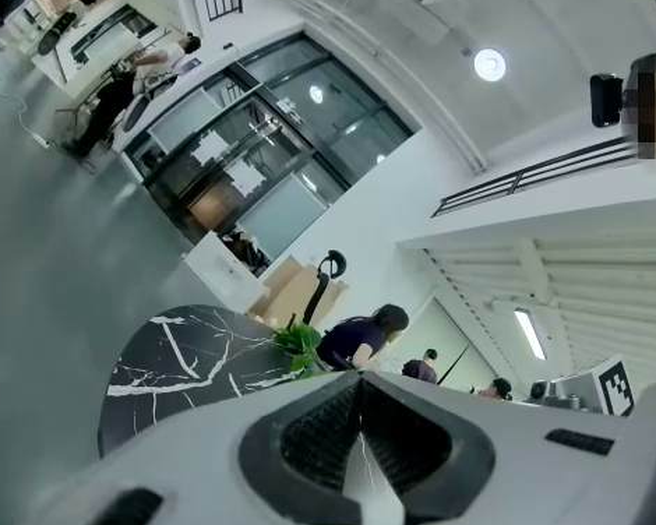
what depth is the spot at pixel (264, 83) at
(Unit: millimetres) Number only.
3342
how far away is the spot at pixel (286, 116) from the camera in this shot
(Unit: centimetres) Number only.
338.6
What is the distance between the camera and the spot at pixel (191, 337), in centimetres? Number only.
30.6
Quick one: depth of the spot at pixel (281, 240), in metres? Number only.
3.419
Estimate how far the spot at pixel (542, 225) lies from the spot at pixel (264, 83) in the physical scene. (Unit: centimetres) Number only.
481.4
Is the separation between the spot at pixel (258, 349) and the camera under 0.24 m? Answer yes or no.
no
